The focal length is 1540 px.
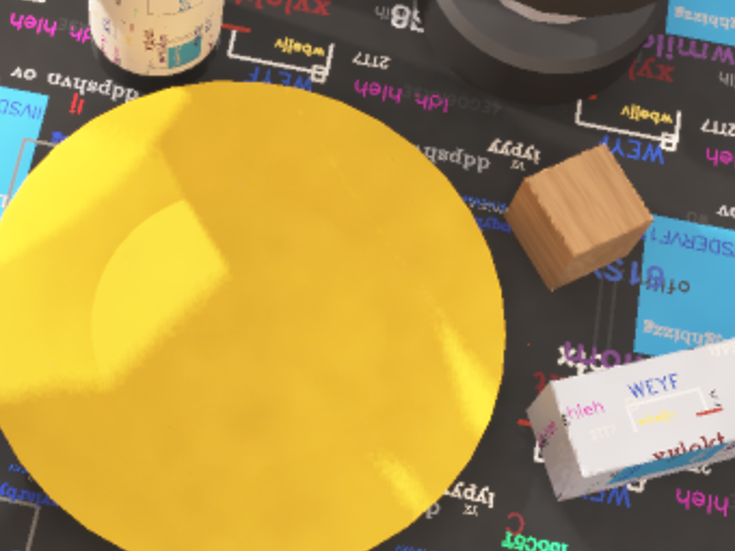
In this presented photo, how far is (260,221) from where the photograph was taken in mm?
627

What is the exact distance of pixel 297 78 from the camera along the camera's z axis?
0.659 meters

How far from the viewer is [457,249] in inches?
24.52

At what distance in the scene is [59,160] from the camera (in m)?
0.611

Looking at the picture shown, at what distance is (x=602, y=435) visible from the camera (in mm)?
577

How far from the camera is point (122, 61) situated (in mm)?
628

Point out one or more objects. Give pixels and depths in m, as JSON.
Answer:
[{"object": "block", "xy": [578, 217], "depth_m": 0.610}, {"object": "plate", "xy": [241, 329], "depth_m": 0.608}]
